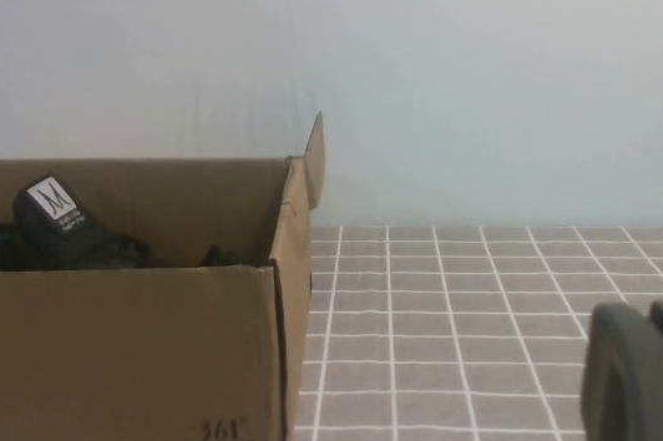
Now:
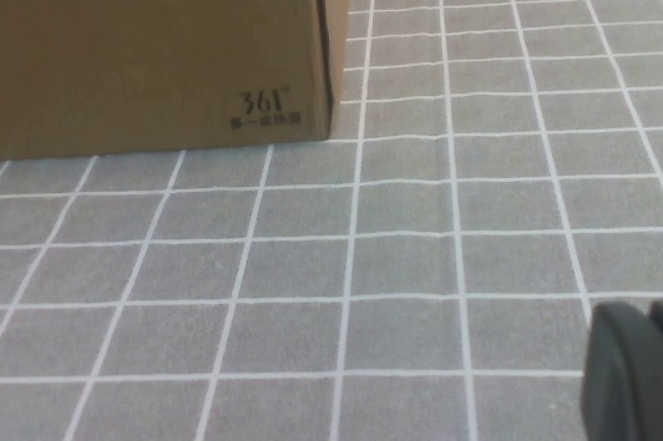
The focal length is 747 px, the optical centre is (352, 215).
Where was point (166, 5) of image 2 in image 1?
[143, 342]
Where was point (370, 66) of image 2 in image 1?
[324, 391]
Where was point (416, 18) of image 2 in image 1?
[368, 344]
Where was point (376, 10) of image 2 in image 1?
[332, 335]
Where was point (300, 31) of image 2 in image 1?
[262, 369]
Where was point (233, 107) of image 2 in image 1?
[191, 434]
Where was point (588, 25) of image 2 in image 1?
[522, 363]
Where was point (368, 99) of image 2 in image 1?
[320, 425]
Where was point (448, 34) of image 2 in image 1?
[396, 362]
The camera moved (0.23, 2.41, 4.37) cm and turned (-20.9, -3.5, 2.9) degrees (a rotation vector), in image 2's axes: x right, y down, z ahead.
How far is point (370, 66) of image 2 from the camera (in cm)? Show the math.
Same point in image 1: (324, 391)
Lens distortion: small
With the camera's turn undone = (324, 391) rotated by (20.9, 3.5, -2.9) degrees = (372, 115)
Disparity in y = 115 − 66 = 49 px
Pixels from centre = 115 − 215 = -100 px
Depth = (focal length × move down − pixels from centre × move ahead) / disparity = (747 × 2.41 − (-100) × 4.37) / 49 = (1800.27 − (-437)) / 49 = 2237.27 / 49 = 45.7 cm
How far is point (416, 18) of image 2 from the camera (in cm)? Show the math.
Same point in image 1: (368, 344)
Lens distortion: small
With the camera's turn undone = (368, 344) rotated by (20.9, 3.5, -2.9) degrees = (414, 66)
Disparity in y = 66 − 18 = 48 px
Pixels from centre = 66 − 215 = -149 px
Depth = (focal length × move down − pixels from centre × move ahead) / disparity = (747 × 2.41 − (-149) × 4.37) / 48 = (1800.27 − (-651.13)) / 48 = 2451.4 / 48 = 51.1 cm
